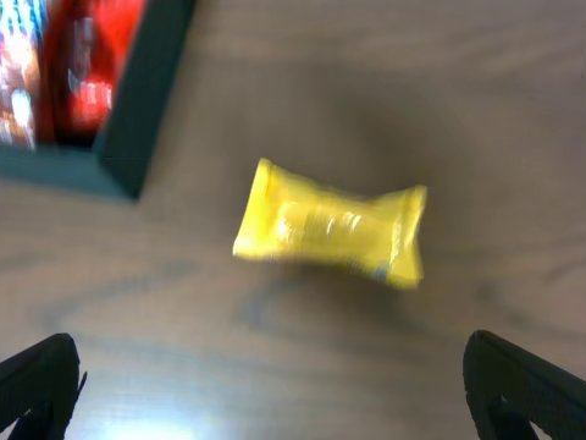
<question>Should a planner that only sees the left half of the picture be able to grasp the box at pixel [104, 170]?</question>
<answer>Yes.</answer>
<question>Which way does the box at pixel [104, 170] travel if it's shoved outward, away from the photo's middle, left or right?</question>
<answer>Left.</answer>
